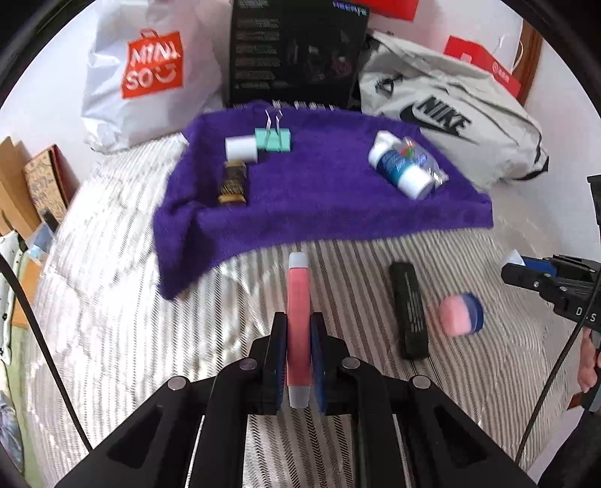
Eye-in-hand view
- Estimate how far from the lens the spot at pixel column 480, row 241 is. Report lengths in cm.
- The camera is 21.8cm from the spot at pixel column 480, row 241.
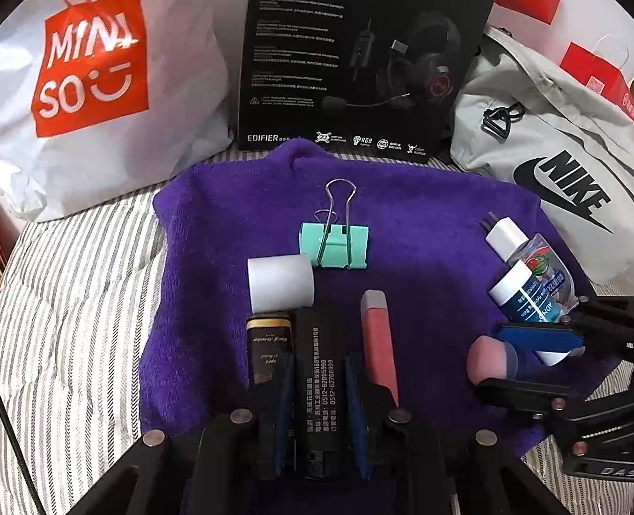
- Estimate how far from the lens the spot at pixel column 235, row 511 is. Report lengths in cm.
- The camera is 4.2cm from the spot at pixel column 235, row 511.
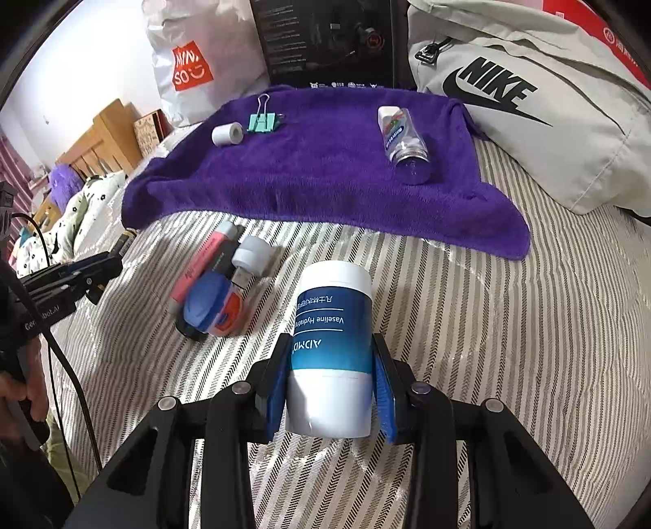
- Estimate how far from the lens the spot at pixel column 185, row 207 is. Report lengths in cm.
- The camera is 21.7cm from the spot at pixel column 185, row 207.
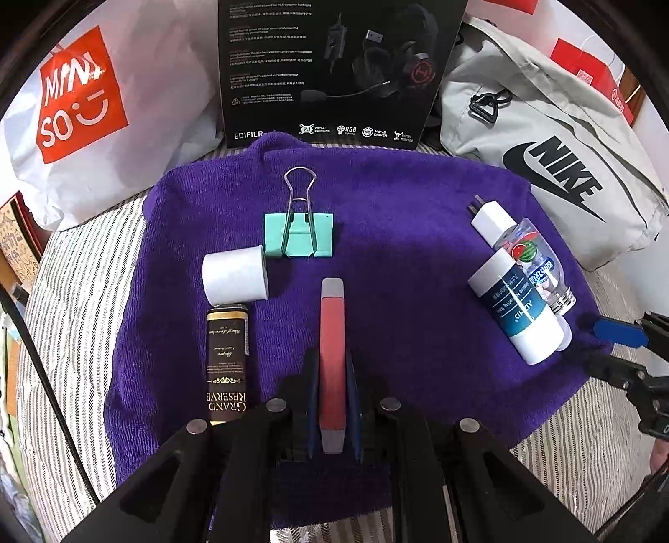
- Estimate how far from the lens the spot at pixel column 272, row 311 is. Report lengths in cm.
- The camera is 13.7cm from the spot at pixel column 272, row 311.
